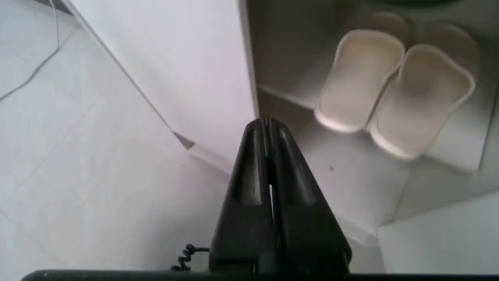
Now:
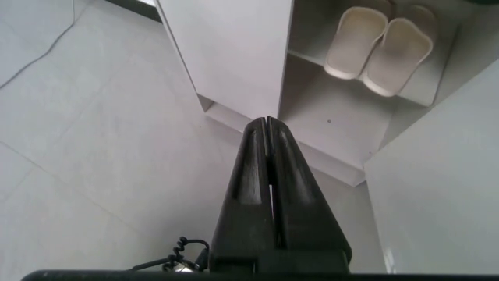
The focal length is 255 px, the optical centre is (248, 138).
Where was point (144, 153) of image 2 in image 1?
[116, 199]
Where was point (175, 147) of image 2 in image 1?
[151, 193]
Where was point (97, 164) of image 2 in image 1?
[63, 211]
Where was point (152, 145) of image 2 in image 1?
[125, 190]
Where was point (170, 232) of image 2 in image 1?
out of view
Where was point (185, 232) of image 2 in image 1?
out of view
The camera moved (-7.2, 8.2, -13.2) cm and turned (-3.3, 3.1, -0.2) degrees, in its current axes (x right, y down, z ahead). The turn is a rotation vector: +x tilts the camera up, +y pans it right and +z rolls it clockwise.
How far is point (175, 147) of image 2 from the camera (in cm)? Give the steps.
In image 1: (151, 193)
Lens distortion: small
Corrected for the turn = (151, 193) rotated by (3.3, -3.1, 0.2) degrees = (136, 178)
Parallax in x = 136 - 175 = -39 px
Pixels from centre = 136 - 248 = -112 px
Depth = (focal length * move right - pixels from centre * move ahead) / parallax = (255 * (-7.2) - (-112) * (-13.2)) / (-39) = (-1836 - 1478.4) / (-39) = -3314.4 / (-39) = 85.0 cm
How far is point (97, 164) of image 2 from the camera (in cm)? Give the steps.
In image 1: (63, 211)
Lens distortion: small
Corrected for the turn = (63, 211) rotated by (3.3, -3.1, 0.2) degrees = (44, 197)
Parallax in x = 44 - 97 = -53 px
Pixels from centre = 44 - 248 = -204 px
Depth = (focal length * move right - pixels from centre * move ahead) / parallax = (255 * (-7.2) - (-204) * (-13.2)) / (-53) = (-1836 - 2692.8) / (-53) = -4528.8 / (-53) = 85.4 cm
